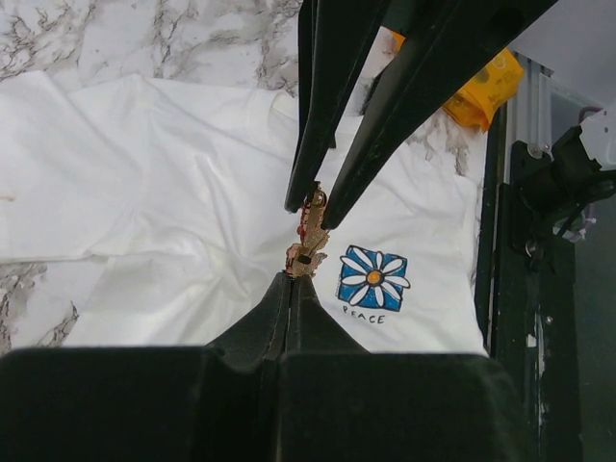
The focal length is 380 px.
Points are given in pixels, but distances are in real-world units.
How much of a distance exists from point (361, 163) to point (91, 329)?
32.3 cm

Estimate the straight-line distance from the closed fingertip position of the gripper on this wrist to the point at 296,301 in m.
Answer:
0.037

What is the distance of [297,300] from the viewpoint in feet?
0.368

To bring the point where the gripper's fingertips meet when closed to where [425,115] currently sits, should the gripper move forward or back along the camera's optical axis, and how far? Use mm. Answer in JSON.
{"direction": "back", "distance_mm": 46}

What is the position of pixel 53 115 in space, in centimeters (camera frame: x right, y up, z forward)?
(-26.3, 12.3, 38.1)

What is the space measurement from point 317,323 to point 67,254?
0.346m

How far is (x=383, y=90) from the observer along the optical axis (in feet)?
0.382

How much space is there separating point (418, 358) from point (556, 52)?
837 mm

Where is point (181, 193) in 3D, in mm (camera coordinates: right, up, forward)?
(-135, 44, 394)

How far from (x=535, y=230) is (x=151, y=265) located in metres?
0.509

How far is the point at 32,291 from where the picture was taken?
336mm

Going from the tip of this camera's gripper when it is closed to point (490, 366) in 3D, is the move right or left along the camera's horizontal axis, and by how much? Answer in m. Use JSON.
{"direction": "right", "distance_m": 0.022}

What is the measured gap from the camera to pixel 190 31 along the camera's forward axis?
0.494 meters

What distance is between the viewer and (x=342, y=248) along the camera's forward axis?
0.441 meters

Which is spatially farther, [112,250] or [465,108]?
[465,108]

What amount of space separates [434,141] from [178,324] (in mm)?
432

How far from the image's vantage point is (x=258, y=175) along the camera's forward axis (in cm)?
42.1

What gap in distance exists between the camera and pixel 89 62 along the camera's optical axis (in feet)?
1.427

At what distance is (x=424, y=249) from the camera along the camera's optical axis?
0.463 metres

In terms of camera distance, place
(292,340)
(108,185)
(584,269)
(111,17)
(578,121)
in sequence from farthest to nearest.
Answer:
(578,121), (584,269), (111,17), (108,185), (292,340)

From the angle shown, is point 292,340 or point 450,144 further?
point 450,144

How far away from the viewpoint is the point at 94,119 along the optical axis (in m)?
0.405

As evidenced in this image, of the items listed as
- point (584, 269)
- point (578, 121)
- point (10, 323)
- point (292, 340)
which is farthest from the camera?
point (578, 121)

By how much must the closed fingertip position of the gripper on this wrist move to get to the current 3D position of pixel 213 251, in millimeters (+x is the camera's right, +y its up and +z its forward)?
(-91, 3, 226)

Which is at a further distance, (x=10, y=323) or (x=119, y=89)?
(x=119, y=89)

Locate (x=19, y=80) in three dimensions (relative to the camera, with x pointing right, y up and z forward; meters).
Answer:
(-0.301, 0.161, 0.386)
